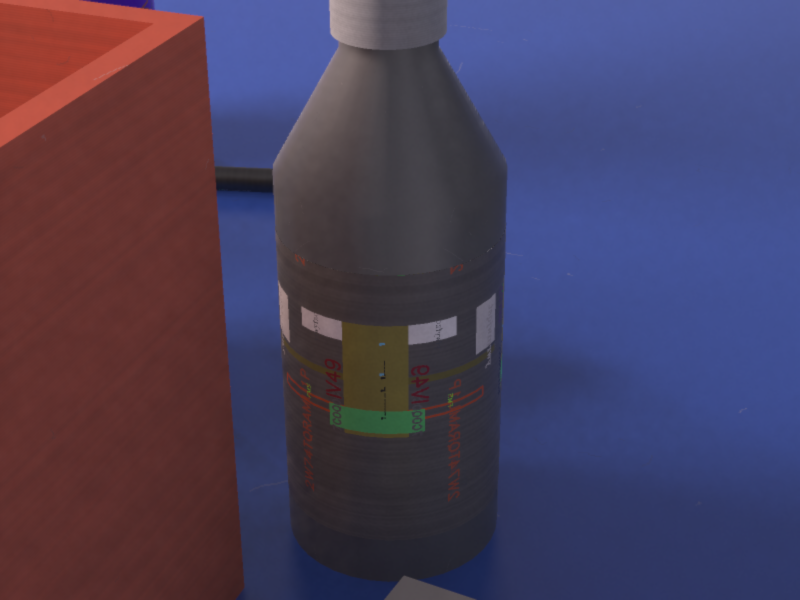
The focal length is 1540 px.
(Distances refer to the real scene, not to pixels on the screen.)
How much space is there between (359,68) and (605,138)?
35.3cm

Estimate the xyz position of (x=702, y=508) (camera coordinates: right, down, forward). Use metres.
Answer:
(0.093, 0.064, 0.472)

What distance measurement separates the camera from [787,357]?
55.0 cm

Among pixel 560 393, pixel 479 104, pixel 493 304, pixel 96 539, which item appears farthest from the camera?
pixel 479 104

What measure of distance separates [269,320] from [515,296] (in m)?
0.095

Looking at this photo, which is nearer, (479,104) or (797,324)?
(797,324)

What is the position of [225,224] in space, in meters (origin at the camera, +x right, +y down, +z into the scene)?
(-0.073, -0.032, 0.646)

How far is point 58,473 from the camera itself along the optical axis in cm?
33.4

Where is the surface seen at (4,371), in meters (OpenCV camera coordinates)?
(-0.079, 0.014, 0.307)

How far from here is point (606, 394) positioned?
0.529 meters

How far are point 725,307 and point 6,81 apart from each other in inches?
12.00

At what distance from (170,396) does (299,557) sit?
9.6 centimetres

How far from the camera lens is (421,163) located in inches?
15.25

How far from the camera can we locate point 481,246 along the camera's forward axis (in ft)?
1.321

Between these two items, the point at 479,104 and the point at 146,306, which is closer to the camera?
the point at 146,306

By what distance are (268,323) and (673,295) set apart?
15.5cm

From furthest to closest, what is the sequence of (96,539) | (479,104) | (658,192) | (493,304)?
(479,104) → (658,192) → (493,304) → (96,539)

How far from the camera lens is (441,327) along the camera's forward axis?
15.95 inches

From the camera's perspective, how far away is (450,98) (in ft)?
1.291

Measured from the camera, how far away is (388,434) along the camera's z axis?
418 millimetres

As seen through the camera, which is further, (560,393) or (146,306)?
(560,393)

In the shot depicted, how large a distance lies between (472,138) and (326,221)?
44 millimetres

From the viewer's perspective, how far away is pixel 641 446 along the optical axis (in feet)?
1.646
